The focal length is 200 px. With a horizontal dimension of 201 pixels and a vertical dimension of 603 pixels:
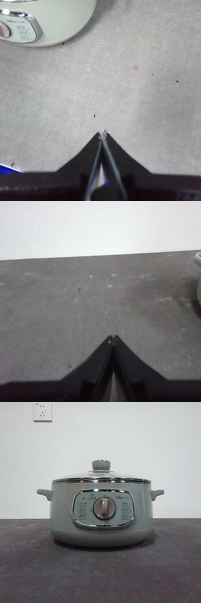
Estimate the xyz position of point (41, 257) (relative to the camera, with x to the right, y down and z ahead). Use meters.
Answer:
(-0.213, -0.159, 0.748)

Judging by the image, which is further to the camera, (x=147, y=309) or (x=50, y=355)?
(x=147, y=309)

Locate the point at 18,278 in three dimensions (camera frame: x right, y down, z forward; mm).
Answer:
(-233, -66, 586)

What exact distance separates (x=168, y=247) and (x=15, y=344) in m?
0.64

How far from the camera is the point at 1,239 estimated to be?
2.337 ft

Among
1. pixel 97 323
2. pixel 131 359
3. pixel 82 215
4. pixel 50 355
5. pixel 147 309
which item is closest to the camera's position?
pixel 131 359

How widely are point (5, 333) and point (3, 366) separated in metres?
0.08

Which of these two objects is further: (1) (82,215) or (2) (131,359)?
(1) (82,215)

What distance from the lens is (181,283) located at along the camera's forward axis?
505 millimetres

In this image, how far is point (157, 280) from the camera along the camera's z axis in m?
0.53

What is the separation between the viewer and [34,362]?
29.8 centimetres

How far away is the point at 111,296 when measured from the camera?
465 mm

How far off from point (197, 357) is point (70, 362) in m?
0.18

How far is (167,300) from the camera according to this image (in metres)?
0.43

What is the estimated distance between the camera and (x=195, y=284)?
1.625 ft

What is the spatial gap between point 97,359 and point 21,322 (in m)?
0.33

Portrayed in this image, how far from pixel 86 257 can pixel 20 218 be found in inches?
9.58

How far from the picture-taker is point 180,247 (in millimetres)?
753

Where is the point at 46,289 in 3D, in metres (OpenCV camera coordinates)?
(-0.133, -0.029, 0.509)

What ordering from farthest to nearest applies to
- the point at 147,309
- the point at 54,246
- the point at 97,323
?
the point at 54,246 → the point at 147,309 → the point at 97,323

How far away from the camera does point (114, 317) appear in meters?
0.39

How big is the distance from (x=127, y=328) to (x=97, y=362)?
26.8 cm

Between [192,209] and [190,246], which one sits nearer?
[192,209]
